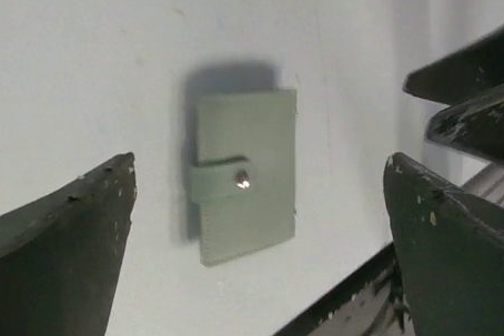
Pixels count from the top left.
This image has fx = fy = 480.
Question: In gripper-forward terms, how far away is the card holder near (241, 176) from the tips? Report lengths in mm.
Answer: 76 millimetres in the pointing direction.

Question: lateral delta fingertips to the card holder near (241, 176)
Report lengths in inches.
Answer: Roughly 0.5 inches left.

